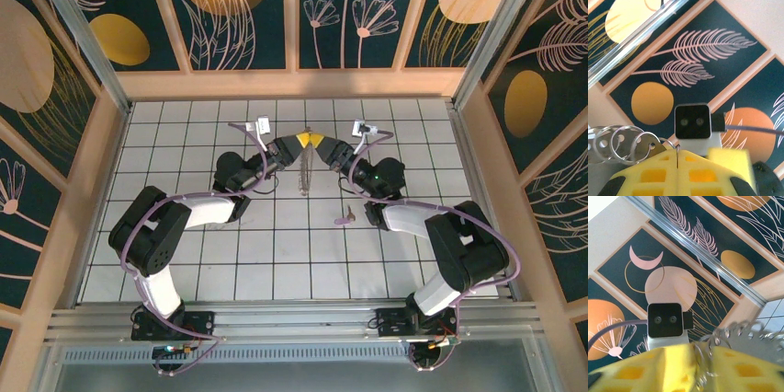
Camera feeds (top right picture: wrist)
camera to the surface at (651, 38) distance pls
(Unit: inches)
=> about 28.0 inches
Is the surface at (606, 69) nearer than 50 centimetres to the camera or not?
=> no
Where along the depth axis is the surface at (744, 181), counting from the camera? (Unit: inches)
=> about 2.5 inches
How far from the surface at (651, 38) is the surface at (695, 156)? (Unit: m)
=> about 0.707 metres
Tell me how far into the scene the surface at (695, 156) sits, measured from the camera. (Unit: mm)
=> about 82 millimetres
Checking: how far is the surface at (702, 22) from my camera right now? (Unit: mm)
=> about 711 millimetres
